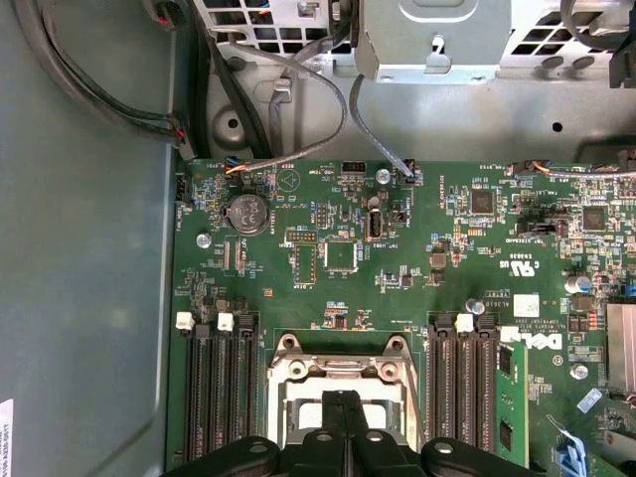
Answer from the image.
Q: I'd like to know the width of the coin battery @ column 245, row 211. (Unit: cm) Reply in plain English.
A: The coin battery @ column 245, row 211 is roughly 2.2cm across.
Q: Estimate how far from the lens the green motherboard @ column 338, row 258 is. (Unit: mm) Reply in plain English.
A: The green motherboard @ column 338, row 258 lies at roughly 206mm from the camera.
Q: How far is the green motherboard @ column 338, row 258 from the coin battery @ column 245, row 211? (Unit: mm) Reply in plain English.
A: The straight-line distance between the green motherboard @ column 338, row 258 and the coin battery @ column 245, row 211 is 54mm.
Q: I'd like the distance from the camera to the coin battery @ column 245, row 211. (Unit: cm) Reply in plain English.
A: From the lens, the coin battery @ column 245, row 211 is about 20.4cm away.
